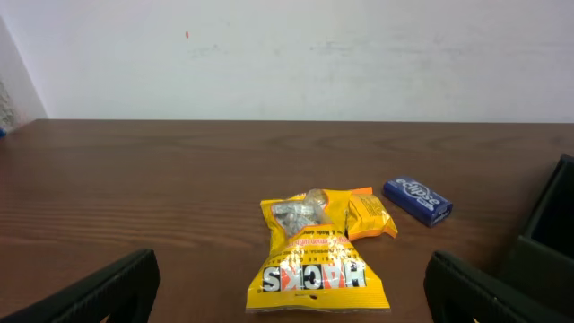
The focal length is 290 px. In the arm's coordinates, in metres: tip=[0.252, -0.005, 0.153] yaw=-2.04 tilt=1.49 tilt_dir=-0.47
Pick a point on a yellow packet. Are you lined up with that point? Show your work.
Yellow packet: pixel (316, 276)
Going straight down, the gripper lands: below the picture
Gap right in the picture ≈ 0.025 m
Gap up in the picture ≈ 0.095 m
Picture right, in the arm's axes = (cos(yaw), sin(yaw)) = (cos(-2.04), sin(-2.04)) = (-0.452, -0.892)
Picture up, in the arm's axes = (-sin(yaw), cos(yaw)) = (0.892, -0.452)
Move = gap right × picture right + gap up × picture up = 0.025 × (-0.452, -0.892) + 0.095 × (0.892, -0.452) = (0.073, -0.065) m
Goal = tip + move = (0.252, -0.005) + (0.073, -0.065) = (0.325, -0.070) m
Distance to move = √(0.073² + (-0.065)²) = 0.098 m
Lined up (within 0.02 m)? 0.098 ≥ 0.02, so no
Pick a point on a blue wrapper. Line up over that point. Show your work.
Blue wrapper: pixel (407, 193)
Going straight down, the gripper lands: below the picture
Gap right in the picture ≈ 0.148 m
Gap up in the picture ≈ 0.224 m
Picture right, in the arm's axes = (cos(yaw), sin(yaw)) = (cos(-2.04), sin(-2.04)) = (-0.452, -0.892)
Picture up, in the arm's axes = (-sin(yaw), cos(yaw)) = (0.892, -0.452)
Move = gap right × picture right + gap up × picture up = 0.148 × (-0.452, -0.892) + 0.224 × (0.892, -0.452) = (0.133, -0.233) m
Goal = tip + move = (0.252, -0.005) + (0.133, -0.233) = (0.385, -0.238) m
Distance to move = √(0.133² + (-0.233)²) = 0.268 m
Lined up before moving (within 0.02 m)? 0.268 ≥ 0.02, so no
